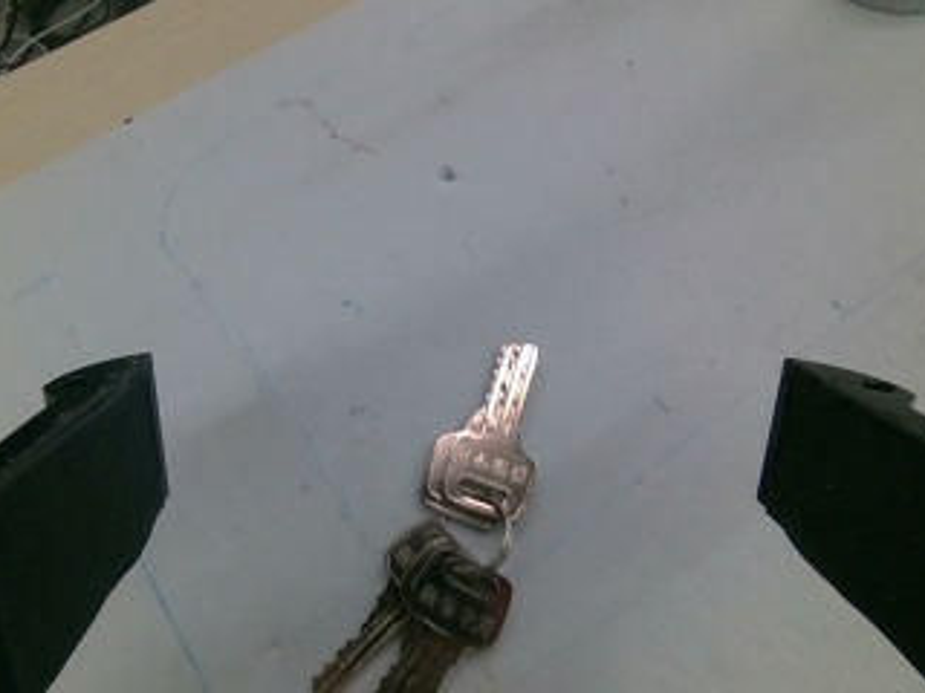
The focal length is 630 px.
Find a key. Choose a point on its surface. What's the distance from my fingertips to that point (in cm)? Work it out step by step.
Where the fingertips would meet: at (456, 381), depth ≈ 11.2 cm
Key: at (481, 469), depth ≈ 17.1 cm
Forward = object depth − fingertip depth = 17.1 − 11.2 = 5.9 cm
Right of the fingertips ≈ 1.3 cm
Down from the fingertips ≈ 2.8 cm
Total distance = √(forward² + right² + down²) = √(5.9² + 1.3² + 2.8²) = 6.7 cm
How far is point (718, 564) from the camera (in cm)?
15.9
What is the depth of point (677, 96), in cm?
22.3
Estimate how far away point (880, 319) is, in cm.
18.5
